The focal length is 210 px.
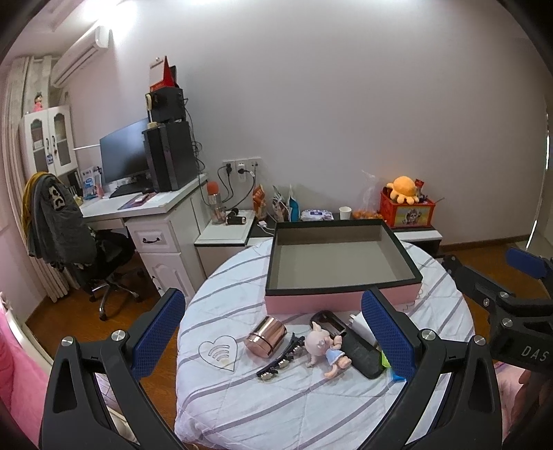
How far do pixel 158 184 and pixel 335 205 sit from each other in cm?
107.4

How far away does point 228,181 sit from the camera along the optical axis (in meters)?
1.334

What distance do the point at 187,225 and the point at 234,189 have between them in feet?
1.371

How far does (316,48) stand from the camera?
89.3cm

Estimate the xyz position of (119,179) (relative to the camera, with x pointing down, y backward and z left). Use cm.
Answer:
(-34.9, -123.0, 110.5)

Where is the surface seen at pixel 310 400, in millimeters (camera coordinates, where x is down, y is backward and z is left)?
(223, -204, -50)

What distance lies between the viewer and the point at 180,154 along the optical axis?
1049 millimetres

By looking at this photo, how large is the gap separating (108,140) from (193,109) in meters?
0.683

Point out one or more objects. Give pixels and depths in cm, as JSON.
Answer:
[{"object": "blue dress", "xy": [329, 353], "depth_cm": 24.4}, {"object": "cloth", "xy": [218, 352], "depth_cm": 28.2}, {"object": "shiny copper-coloured cylinder", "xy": [265, 336], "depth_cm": 27.1}, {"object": "dark hair clip", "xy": [279, 358], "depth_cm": 26.3}]

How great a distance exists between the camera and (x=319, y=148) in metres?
1.185

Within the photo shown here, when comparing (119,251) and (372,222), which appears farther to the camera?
(119,251)

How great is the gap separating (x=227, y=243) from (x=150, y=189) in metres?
0.571

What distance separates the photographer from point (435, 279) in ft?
1.138

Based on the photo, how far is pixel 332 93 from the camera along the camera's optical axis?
1019mm

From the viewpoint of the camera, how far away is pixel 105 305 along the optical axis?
1223mm

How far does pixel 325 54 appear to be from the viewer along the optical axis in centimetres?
90.5

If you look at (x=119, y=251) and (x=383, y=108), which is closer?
(x=383, y=108)

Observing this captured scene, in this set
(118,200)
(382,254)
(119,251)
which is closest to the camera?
(382,254)
